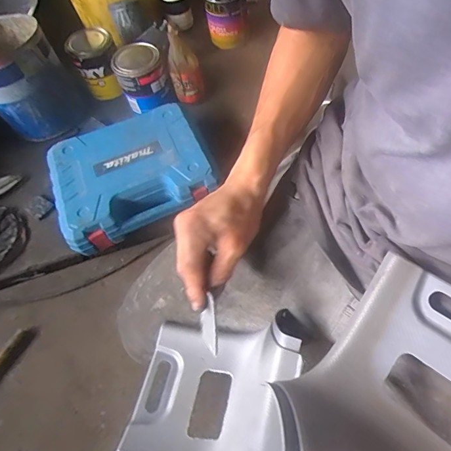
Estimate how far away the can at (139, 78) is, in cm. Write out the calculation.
Edge pixels: (129, 43), (155, 108)
Actual size: about 15.5 cm
Apparent size = sqrt((155 - 129)^2 + (108 - 43)^2) = 70 px
Focal length: about 380 px
Depth = focal length * actual size / apparent size = 380 * 15.5 / 70 = 84.1 cm
